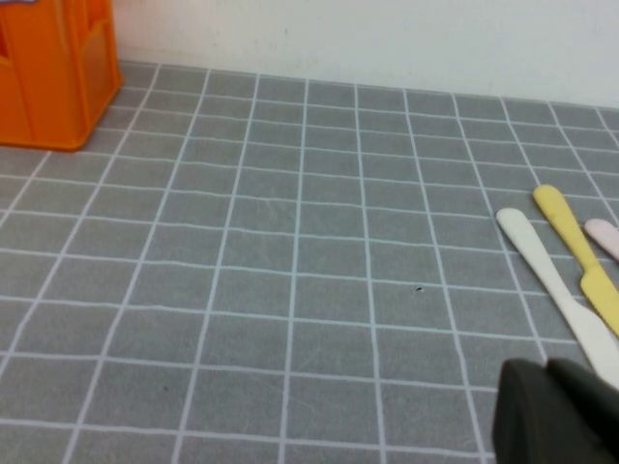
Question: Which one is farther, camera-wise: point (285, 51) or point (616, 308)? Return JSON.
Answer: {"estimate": "point (285, 51)"}

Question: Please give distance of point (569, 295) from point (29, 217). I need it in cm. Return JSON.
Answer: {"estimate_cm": 34.5}

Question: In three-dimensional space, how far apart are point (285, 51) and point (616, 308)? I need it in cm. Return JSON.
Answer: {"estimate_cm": 35.8}

